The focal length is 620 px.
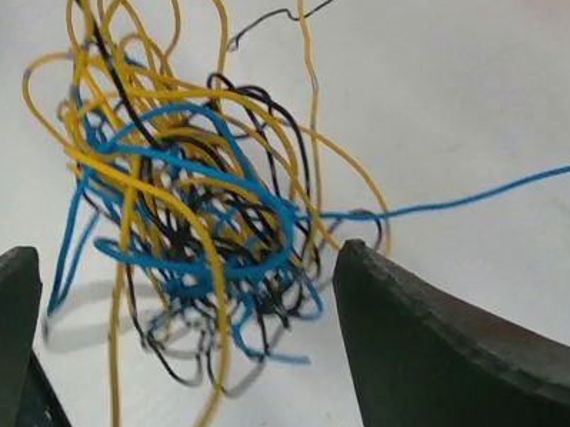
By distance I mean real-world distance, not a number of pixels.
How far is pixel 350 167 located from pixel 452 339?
220mm

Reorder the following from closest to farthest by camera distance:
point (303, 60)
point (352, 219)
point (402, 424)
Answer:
point (402, 424), point (352, 219), point (303, 60)

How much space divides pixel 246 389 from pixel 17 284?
6.97 inches

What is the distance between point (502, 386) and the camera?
0.077m

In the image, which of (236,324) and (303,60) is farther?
(303,60)

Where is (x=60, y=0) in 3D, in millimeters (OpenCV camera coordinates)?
(-154, -146, 400)

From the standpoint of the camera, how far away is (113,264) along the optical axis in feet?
1.054

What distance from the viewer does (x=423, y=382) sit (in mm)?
101

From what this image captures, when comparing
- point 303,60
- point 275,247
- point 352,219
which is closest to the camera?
point 275,247

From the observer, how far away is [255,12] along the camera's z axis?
35.5 centimetres

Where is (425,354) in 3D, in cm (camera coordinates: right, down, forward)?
(2.1, 2.1, 9.9)

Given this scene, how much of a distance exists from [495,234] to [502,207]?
0.013 metres

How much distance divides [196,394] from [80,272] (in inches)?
3.69

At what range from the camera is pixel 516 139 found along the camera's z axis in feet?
0.970

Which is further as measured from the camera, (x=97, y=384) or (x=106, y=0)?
(x=106, y=0)

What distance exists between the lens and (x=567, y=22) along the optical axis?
309 mm

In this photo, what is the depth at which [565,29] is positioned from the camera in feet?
1.012

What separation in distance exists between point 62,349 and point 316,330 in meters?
0.133

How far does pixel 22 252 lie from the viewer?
0.430ft

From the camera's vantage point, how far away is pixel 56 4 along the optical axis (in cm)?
39.9

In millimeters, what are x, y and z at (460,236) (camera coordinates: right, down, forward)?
(76, 10, 286)

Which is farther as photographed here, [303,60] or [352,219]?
[303,60]

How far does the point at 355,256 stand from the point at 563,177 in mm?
180
